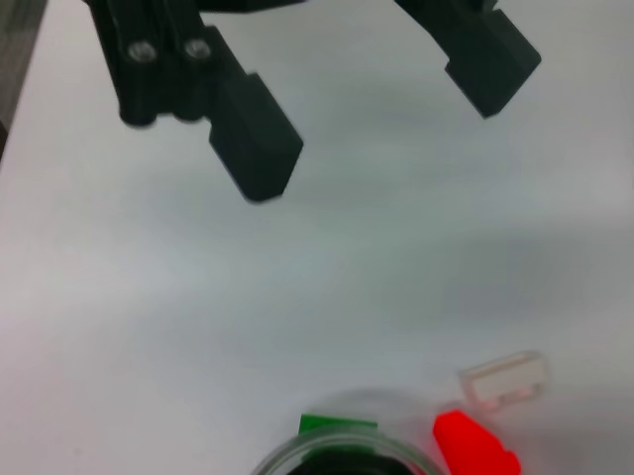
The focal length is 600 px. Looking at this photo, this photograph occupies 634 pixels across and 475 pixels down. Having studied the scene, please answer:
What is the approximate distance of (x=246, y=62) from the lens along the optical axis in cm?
40.9

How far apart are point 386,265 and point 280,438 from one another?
9.9 centimetres

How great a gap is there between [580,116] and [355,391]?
21.8 centimetres

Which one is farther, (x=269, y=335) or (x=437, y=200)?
(x=437, y=200)

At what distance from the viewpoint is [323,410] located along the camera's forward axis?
257 millimetres

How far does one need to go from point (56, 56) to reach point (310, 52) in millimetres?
178

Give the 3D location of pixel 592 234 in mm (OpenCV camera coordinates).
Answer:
(136, -4, 305)

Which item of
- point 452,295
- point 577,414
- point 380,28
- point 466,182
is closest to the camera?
point 577,414

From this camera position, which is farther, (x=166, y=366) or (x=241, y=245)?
(x=241, y=245)

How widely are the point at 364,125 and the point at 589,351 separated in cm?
18.0

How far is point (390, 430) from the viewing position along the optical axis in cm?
25.0

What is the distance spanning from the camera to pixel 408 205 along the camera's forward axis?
1.062 ft

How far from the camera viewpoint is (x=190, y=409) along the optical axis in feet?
0.856

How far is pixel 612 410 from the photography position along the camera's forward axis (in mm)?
250

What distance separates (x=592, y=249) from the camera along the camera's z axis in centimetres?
29.9

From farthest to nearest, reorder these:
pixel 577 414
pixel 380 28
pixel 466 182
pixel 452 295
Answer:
pixel 380 28 > pixel 466 182 > pixel 452 295 > pixel 577 414

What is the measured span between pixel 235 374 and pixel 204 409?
20mm

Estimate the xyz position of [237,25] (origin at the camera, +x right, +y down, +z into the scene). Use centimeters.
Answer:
(-6.2, -15.6, 43.6)

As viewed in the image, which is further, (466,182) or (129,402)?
(466,182)

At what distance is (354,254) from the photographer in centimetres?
30.6

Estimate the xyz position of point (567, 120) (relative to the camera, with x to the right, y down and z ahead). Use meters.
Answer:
(0.144, -0.072, 0.357)

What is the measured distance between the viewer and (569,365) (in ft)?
0.863

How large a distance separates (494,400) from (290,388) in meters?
0.087
